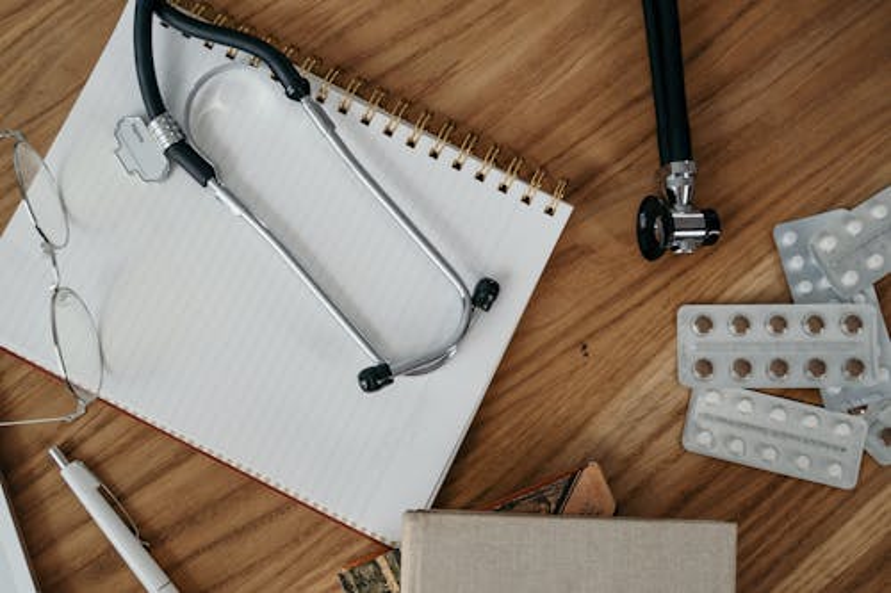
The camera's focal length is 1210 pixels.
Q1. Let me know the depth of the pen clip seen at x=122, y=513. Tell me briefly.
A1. Somewhere near 553 mm.

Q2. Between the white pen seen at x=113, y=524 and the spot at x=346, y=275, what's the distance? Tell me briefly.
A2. Roughly 154 mm in a straight line.

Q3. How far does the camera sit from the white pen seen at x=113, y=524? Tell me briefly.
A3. Roughly 546 mm from the viewpoint.

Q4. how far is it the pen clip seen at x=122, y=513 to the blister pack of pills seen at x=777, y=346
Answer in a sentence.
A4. My estimate is 307 mm.

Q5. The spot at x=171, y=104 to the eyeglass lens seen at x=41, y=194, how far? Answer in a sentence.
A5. They're about 73 mm apart.

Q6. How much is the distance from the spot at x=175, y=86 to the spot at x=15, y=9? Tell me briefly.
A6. Somewhere around 85 mm.

